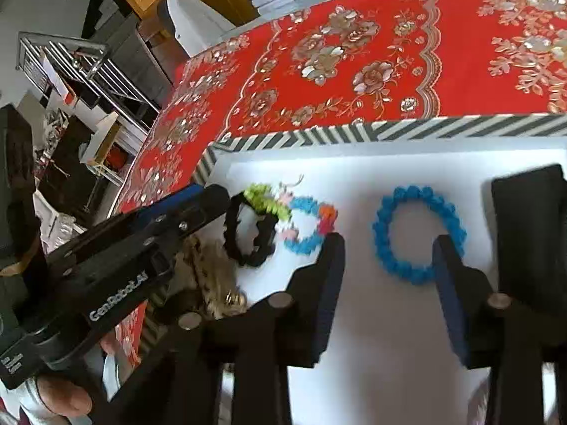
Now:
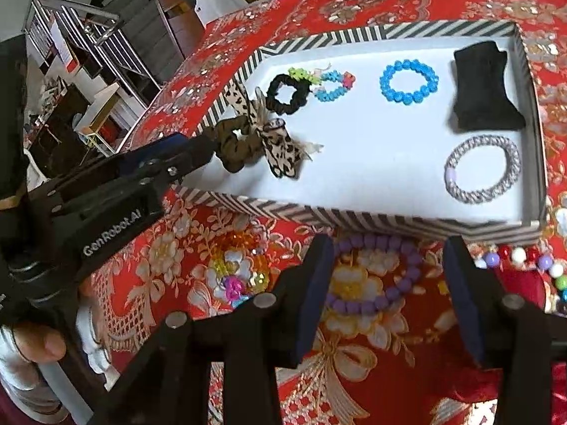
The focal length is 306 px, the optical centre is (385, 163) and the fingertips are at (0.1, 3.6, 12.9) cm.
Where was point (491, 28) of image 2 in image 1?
[549, 127]
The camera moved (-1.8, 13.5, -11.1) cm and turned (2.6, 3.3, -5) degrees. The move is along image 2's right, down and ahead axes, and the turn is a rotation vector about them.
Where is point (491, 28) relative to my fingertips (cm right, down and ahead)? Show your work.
In image 1: (549, 127)
Lens distortion: too large to triangulate
Depth by eye ≈ 28.7 cm
Right of the camera ≈ 11.3 cm
Down from the camera ≈ -14.3 cm
Offset = (right, down, depth) - fingertips = (11.3, -14.3, 28.7) - (0.1, 3.6, 12.9) = (11.2, -17.9, 15.8) cm
Between the fingers? no
